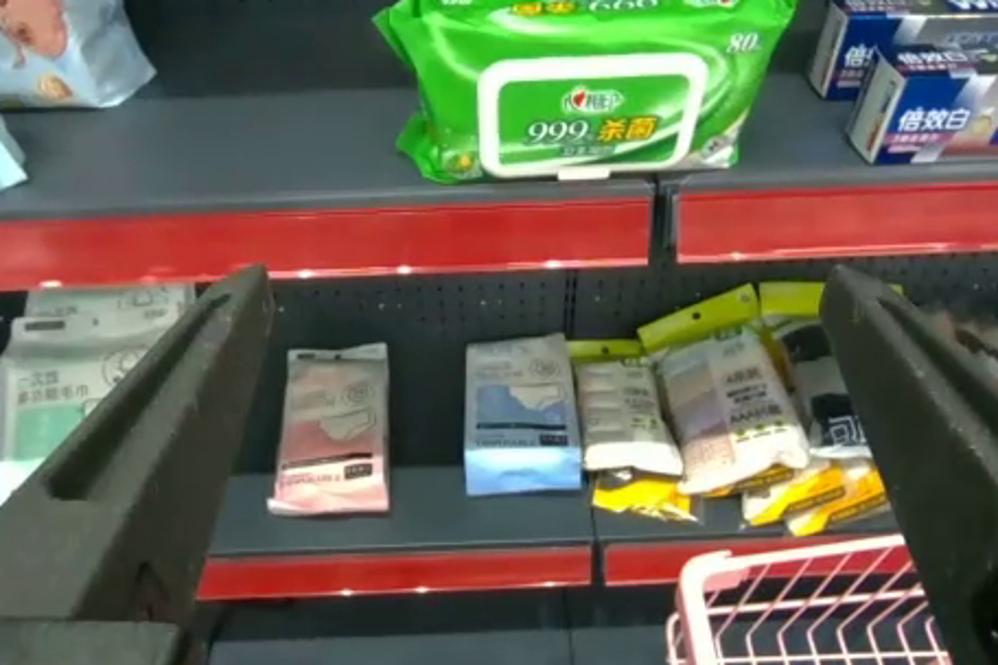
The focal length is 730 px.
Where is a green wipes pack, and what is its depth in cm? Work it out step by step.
Location: (589, 68)
Edges: (419, 85), (768, 58)
Span in pixels = sqrt((768 - 419)**2 + (85 - 58)**2) = 350 px
Real span ~ 16.9 cm
Depth = focal length * real span / span in pixels = 730 * 16.9 / 350 = 35.2 cm
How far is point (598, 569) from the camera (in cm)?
68.4
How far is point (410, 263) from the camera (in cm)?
40.2
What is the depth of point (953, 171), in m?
0.401
